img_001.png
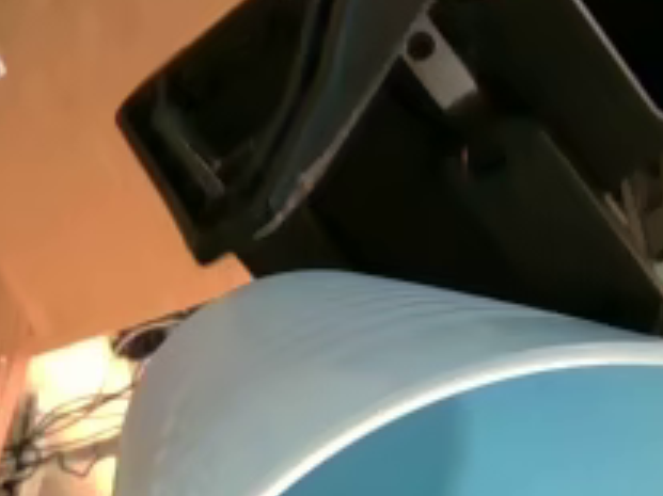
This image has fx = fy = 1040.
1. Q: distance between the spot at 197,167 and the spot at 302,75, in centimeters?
3.1
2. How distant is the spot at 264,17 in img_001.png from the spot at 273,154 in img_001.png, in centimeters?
4.3
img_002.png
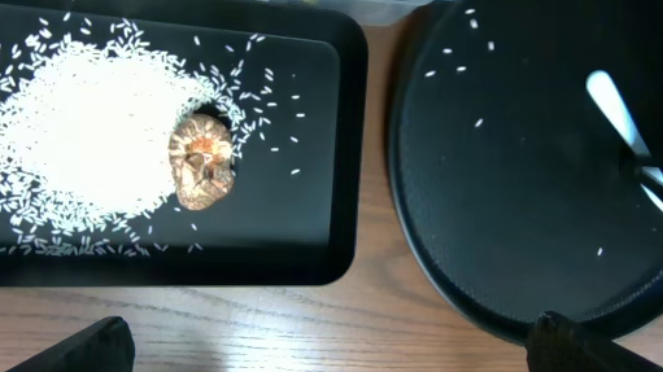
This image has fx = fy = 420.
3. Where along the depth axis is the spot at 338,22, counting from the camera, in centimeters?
29.2
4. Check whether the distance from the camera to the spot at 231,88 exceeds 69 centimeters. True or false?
False
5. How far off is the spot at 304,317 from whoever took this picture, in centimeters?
33.4
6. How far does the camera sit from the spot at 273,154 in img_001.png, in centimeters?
16.9
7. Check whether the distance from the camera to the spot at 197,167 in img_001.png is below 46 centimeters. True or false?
True
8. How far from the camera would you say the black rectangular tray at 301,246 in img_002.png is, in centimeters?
32.8
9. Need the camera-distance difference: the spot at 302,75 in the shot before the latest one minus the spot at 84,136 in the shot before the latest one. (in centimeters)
-69.9
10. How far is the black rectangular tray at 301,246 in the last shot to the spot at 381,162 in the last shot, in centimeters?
9.2
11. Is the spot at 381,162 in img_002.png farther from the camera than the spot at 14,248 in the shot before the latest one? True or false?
False
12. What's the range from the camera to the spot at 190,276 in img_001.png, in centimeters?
94.9
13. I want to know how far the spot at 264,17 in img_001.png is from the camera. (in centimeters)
20.2
